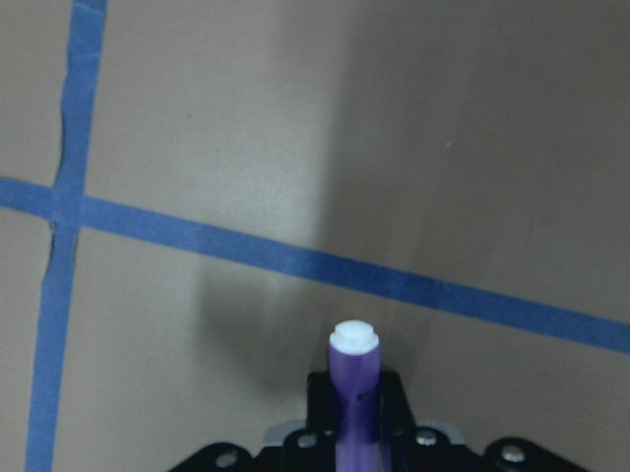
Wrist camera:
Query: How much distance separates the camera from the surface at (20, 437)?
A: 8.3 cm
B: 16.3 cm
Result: B
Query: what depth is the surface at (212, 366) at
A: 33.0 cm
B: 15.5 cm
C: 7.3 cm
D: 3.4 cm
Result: B
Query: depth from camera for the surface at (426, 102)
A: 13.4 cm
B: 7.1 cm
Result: A
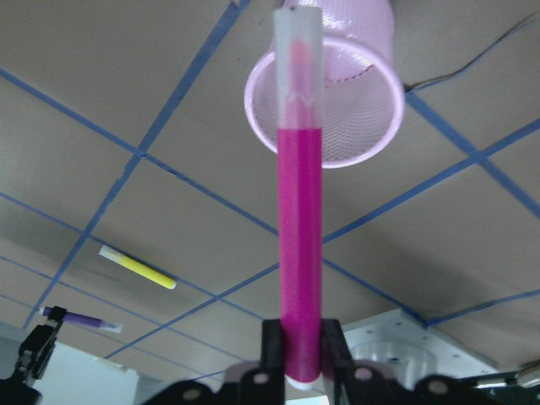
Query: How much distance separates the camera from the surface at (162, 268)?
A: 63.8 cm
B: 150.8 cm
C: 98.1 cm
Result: A
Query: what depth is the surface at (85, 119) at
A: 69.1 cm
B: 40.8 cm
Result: B
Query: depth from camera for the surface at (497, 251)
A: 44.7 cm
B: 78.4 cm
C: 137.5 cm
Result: A
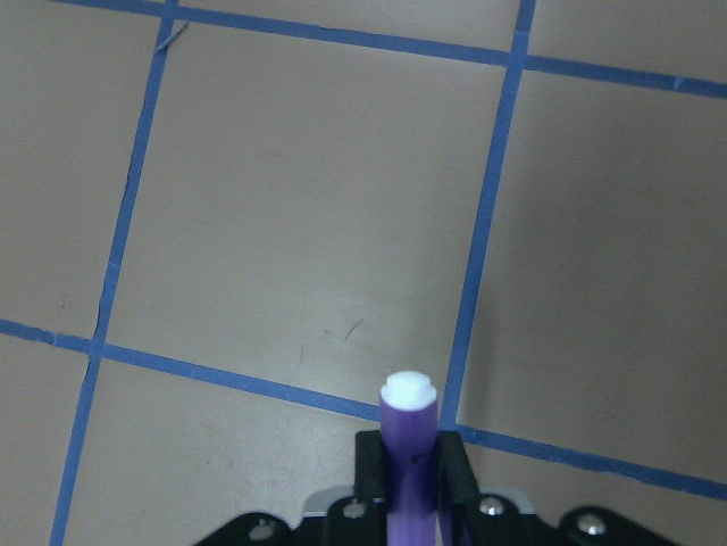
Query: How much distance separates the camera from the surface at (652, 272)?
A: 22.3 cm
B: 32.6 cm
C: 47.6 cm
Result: B
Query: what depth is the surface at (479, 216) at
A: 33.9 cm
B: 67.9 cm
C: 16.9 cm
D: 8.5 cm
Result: A
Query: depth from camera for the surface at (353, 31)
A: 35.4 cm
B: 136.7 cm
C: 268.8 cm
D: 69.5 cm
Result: A
